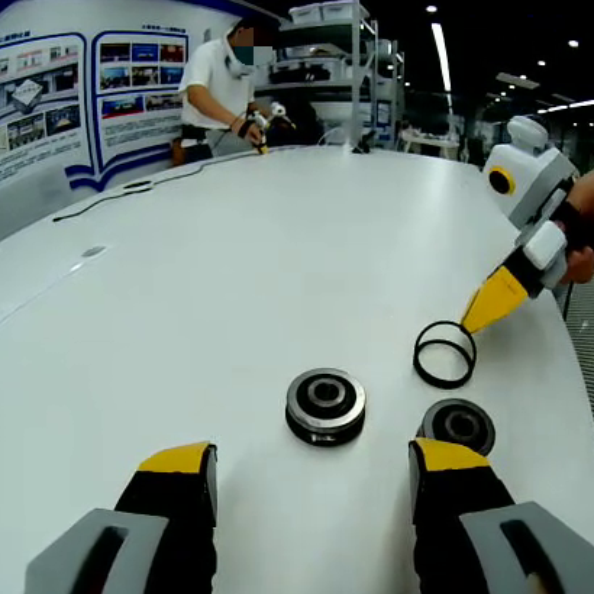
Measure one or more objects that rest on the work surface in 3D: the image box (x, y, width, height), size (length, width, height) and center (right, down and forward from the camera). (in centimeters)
metal bearing: [285, 368, 80, 78]; [4.0, 3.9, 2.1]; [1.6, 6.1, 15.6] cm

